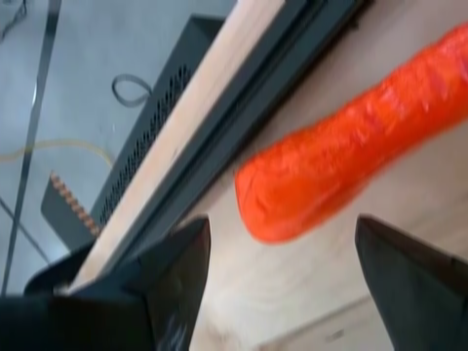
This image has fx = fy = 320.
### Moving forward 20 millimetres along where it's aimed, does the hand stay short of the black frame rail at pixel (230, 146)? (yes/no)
Yes.

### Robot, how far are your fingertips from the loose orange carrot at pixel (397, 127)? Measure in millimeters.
50

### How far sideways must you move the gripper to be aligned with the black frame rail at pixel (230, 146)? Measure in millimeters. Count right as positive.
-21

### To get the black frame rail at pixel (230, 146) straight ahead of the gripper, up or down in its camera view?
up

